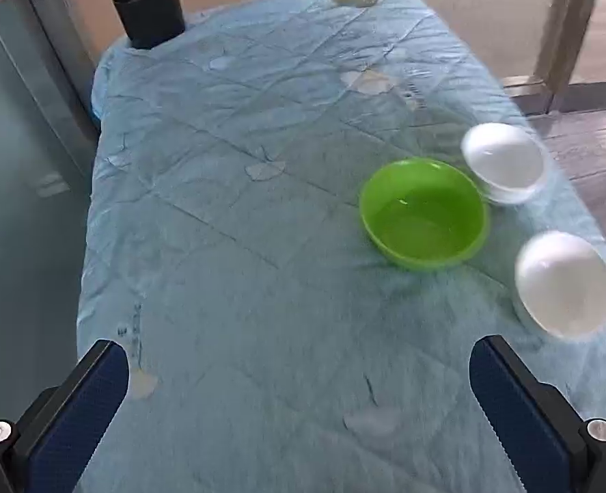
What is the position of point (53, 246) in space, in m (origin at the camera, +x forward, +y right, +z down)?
(0.948, -0.641, 0.009)

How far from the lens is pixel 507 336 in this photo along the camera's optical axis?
36.9cm

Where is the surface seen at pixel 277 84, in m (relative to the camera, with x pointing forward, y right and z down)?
(0.584, -0.038, -0.237)

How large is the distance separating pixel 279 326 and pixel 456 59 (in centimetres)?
50.2

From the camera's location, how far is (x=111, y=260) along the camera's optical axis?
17.75 inches

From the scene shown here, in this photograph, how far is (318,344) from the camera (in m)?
0.39

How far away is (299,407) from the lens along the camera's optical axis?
35.6 centimetres

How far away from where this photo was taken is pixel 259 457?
0.33 m

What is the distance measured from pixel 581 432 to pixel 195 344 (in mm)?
371

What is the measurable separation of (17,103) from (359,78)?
70.1cm

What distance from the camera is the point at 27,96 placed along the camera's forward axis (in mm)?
700

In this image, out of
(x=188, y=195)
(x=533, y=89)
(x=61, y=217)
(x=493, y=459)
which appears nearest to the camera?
(x=493, y=459)

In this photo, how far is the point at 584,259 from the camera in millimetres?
364

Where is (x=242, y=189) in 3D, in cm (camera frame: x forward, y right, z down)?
(48.8, -7.1, -6.7)

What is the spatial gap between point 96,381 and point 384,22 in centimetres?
74.1

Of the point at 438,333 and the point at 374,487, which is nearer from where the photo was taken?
the point at 374,487

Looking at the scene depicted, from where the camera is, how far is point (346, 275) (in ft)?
1.38

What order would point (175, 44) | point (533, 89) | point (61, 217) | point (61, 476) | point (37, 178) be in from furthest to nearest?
point (533, 89) > point (61, 217) > point (37, 178) > point (175, 44) > point (61, 476)

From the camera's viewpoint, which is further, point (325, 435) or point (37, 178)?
point (37, 178)

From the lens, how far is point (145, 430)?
0.35m

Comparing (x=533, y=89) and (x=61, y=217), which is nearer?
(x=61, y=217)

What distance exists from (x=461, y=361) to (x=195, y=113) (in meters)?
0.47

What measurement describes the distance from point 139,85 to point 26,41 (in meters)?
0.30
